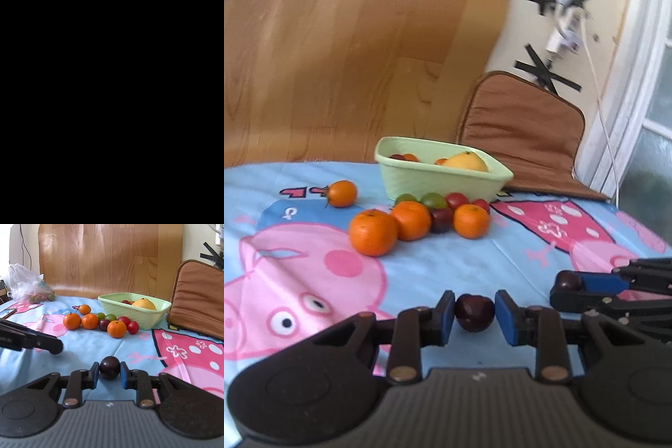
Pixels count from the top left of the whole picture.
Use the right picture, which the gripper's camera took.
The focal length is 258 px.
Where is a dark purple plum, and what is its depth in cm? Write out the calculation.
Location: (474, 313)
Edges: (472, 332), (477, 294)
Apparent size = √((477 − 472)² + (332 − 294)²) = 38 px
Real size ≈ 2.3 cm
Distance = focal length × real size ÷ apparent size = 258 × 2.3 ÷ 38 = 15.6 cm
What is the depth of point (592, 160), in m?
0.731
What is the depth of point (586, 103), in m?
0.637
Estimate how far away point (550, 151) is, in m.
0.648
